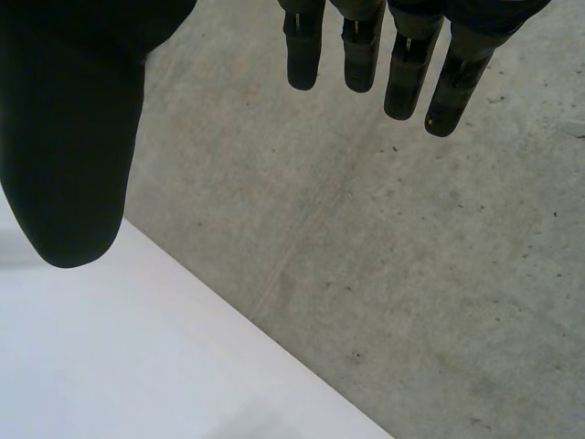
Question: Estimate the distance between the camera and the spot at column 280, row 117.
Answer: 0.735 metres

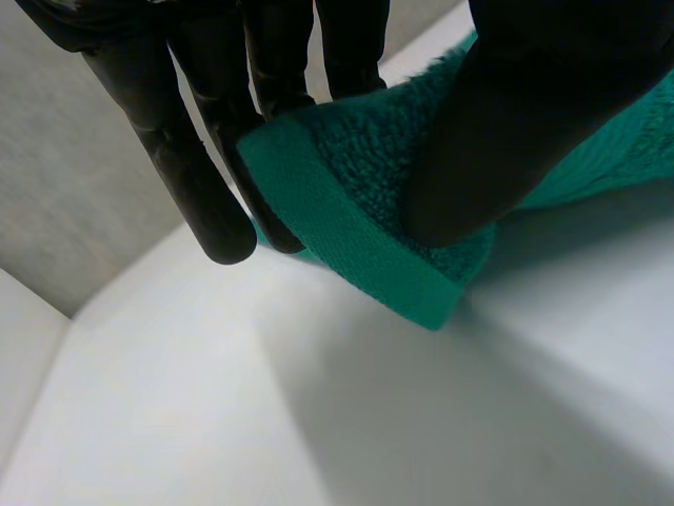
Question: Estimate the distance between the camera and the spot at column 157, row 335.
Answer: 0.351 metres

